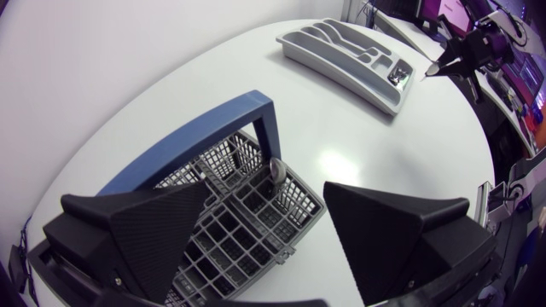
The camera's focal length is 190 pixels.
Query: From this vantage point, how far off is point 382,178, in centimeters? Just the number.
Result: 29.3
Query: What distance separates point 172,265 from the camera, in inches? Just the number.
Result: 2.5
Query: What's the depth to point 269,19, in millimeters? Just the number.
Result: 681
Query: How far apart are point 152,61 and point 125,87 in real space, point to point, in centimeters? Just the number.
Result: 10.3
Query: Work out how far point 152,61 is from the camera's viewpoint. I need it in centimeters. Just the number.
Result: 44.1
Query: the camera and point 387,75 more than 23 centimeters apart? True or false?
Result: true
